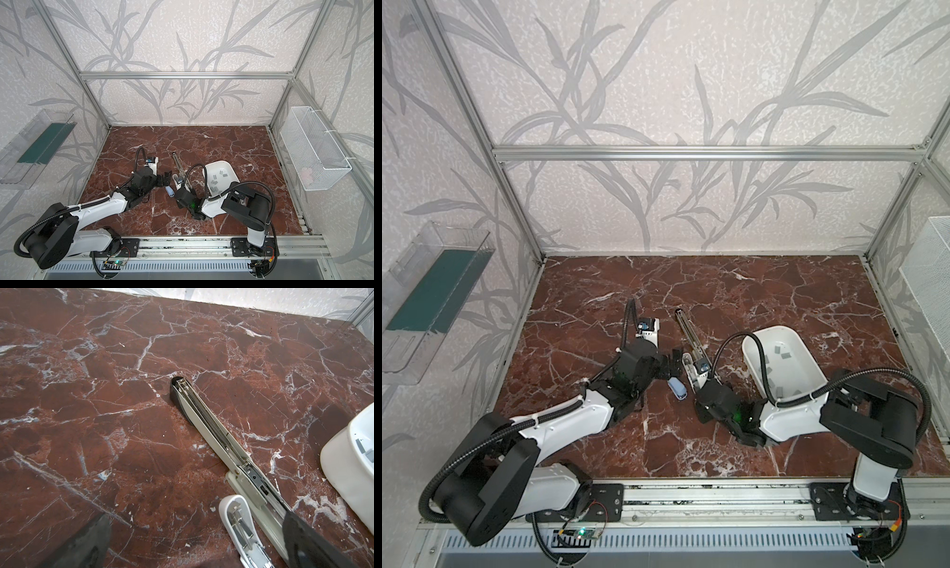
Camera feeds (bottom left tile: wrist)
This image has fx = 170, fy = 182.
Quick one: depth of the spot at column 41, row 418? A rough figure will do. 21 centimetres
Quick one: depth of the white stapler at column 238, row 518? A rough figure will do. 17 centimetres
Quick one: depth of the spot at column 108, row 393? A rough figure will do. 24 centimetres
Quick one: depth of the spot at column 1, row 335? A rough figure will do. 26 centimetres
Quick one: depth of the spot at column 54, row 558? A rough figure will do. 7 centimetres
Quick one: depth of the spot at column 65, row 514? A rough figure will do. 17 centimetres
